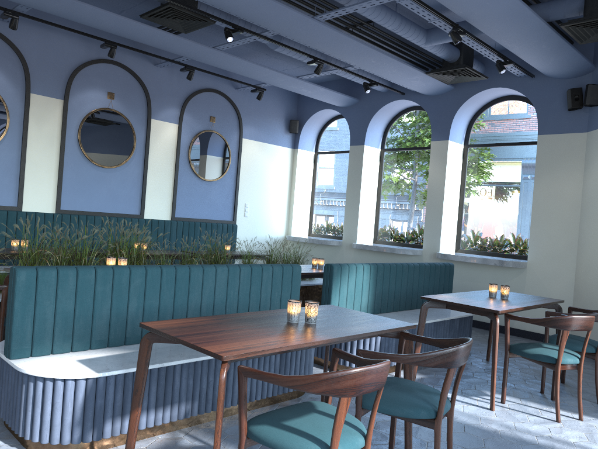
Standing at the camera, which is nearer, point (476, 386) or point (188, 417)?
point (188, 417)

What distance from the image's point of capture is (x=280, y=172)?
32.4ft

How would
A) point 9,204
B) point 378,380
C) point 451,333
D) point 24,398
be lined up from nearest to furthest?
point 378,380, point 24,398, point 451,333, point 9,204

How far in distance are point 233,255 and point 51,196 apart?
8.39 feet

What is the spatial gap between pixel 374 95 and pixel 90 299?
6.77 metres

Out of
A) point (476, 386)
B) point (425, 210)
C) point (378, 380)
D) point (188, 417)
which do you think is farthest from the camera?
point (425, 210)

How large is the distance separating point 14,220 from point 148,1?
3.24 m

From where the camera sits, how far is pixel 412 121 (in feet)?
28.9

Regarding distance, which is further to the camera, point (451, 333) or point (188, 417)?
point (451, 333)

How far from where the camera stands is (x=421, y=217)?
8591mm

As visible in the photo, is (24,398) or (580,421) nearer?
(24,398)

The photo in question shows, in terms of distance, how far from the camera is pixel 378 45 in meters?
7.12

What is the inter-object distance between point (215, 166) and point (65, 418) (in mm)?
6456

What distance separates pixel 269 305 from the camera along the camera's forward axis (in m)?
4.10

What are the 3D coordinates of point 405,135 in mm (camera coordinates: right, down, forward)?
(1828, -1518, 8883)

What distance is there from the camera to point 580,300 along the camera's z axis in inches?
247

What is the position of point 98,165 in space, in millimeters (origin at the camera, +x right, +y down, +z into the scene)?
(-2850, -834, 7357)

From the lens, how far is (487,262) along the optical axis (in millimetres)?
6934

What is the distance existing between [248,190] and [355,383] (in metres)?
7.58

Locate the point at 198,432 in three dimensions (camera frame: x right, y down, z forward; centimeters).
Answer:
(-61, 125, 312)

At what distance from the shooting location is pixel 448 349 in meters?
2.45

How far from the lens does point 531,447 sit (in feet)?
10.8

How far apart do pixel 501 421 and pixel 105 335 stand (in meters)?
2.78
